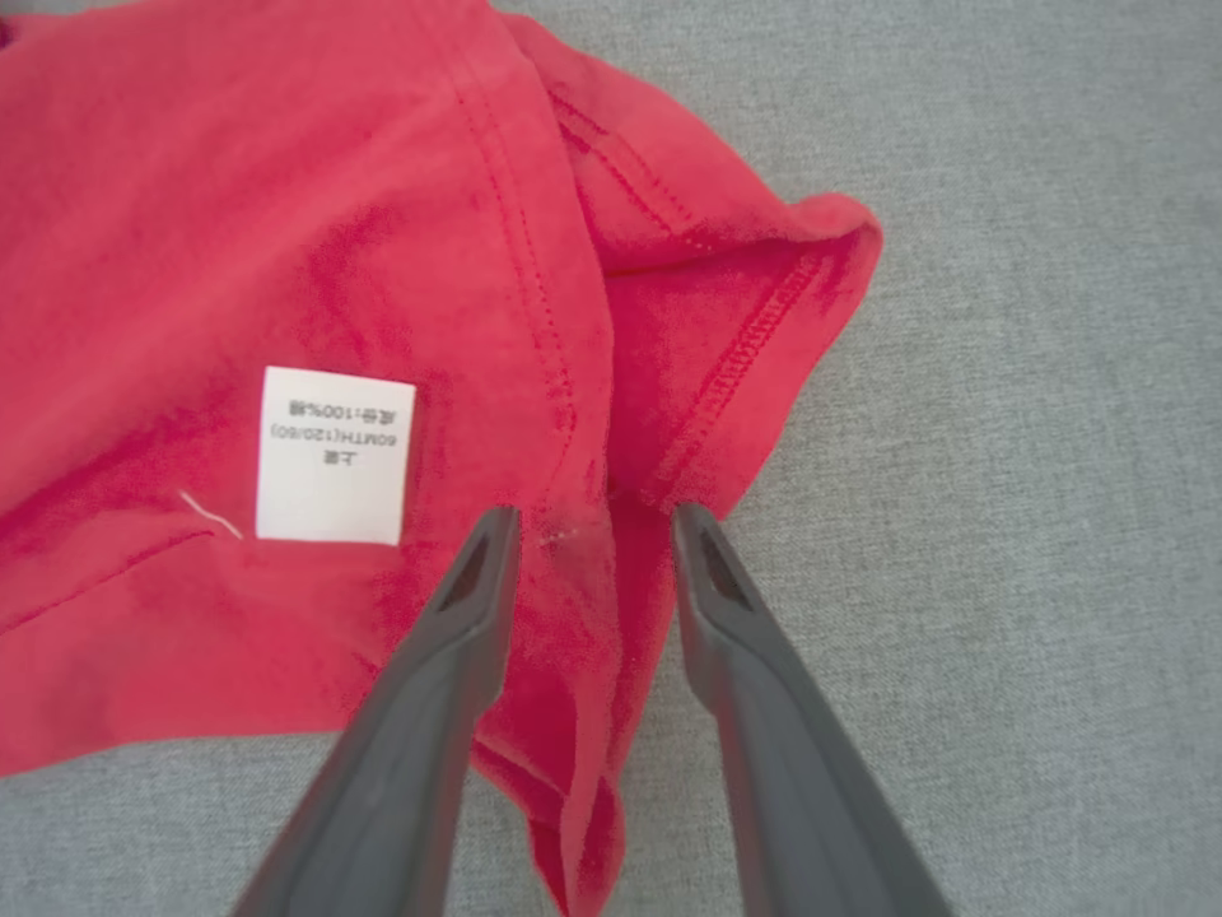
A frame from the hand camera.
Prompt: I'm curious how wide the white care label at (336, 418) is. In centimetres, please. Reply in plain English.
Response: Something like 2.8 centimetres.

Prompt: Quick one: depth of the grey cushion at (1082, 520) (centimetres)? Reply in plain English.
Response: It's roughly 14.5 centimetres from the lens.

